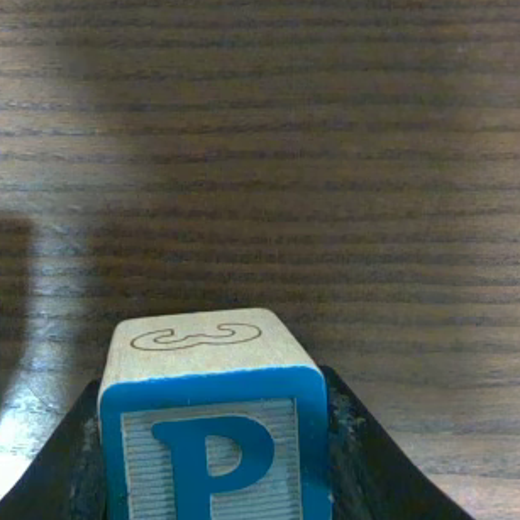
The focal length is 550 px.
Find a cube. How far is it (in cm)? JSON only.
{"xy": [214, 415], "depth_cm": 7.1}
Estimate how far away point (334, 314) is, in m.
0.10
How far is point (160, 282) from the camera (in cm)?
10.2
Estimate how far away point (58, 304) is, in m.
0.10
